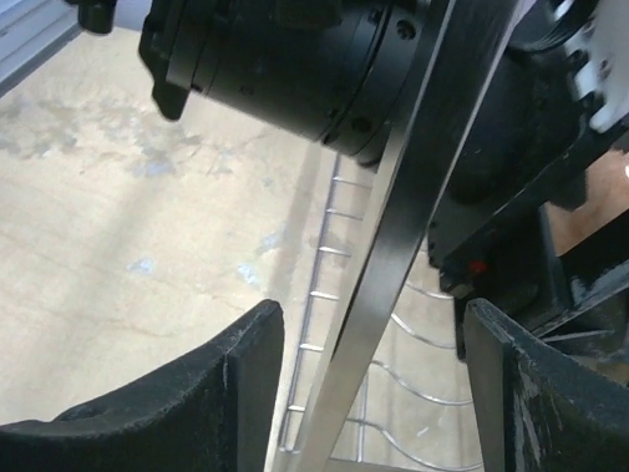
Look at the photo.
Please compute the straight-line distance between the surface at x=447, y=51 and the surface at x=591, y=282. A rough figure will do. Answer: Close to 10 centimetres.
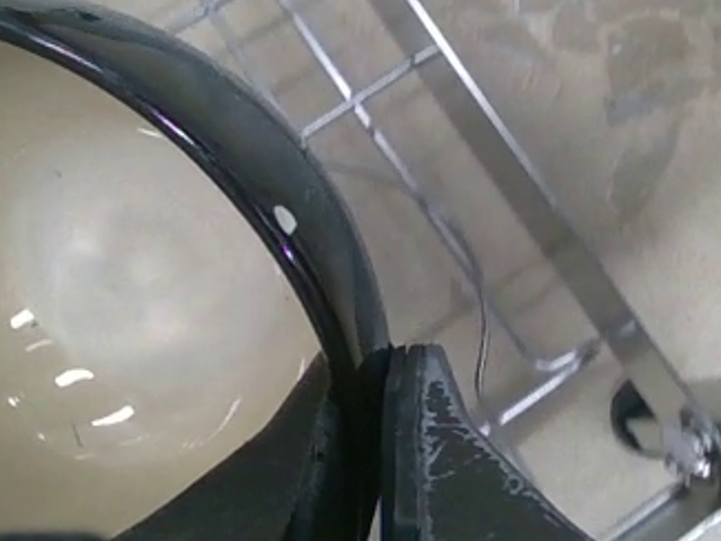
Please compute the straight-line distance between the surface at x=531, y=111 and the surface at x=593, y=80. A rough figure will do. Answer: Close to 2 centimetres.
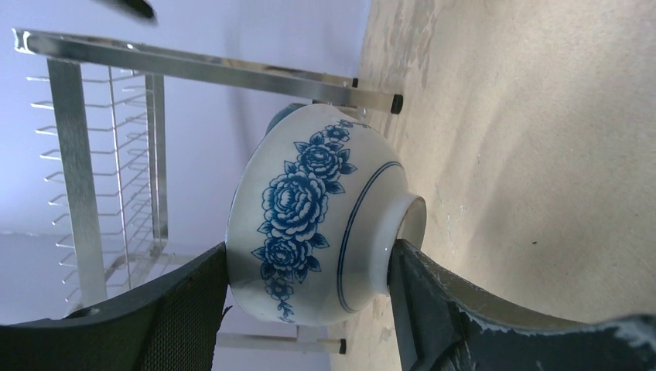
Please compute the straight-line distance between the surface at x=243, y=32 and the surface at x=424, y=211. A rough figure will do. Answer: Close to 59 centimetres.
